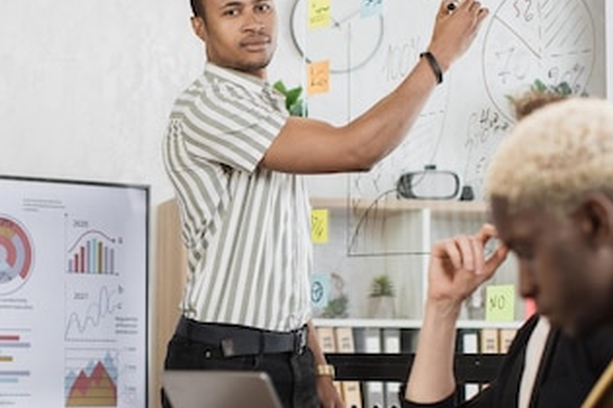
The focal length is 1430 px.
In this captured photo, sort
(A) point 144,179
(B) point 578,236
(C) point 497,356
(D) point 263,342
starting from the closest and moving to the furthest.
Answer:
(B) point 578,236
(D) point 263,342
(C) point 497,356
(A) point 144,179

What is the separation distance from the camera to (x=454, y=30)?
3.67 metres

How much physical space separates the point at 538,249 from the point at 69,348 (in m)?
3.09

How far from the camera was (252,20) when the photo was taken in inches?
147

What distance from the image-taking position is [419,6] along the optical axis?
4.16 meters

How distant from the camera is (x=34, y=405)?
14.8 feet

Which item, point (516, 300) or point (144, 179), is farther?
point (144, 179)

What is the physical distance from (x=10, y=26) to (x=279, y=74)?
1.03 meters

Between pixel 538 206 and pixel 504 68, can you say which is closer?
pixel 538 206

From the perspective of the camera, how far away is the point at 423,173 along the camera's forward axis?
414 cm

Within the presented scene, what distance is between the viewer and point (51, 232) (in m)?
4.58

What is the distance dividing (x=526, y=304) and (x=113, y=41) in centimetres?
175

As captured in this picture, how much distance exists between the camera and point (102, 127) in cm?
515

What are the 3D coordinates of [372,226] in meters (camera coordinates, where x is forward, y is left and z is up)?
(4.26, -0.19, -0.07)

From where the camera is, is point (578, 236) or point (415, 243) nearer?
point (578, 236)

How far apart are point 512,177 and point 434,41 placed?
1992mm

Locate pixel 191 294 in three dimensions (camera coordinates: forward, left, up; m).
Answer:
(3.49, 0.28, -0.22)

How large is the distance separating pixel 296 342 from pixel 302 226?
1.07 ft

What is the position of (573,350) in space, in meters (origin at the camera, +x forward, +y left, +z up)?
(2.18, -0.40, -0.22)

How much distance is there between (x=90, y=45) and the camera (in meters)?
5.16

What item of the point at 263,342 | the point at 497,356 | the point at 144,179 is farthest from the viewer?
the point at 144,179

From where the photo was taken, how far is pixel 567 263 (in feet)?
5.48

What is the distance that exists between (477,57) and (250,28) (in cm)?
73
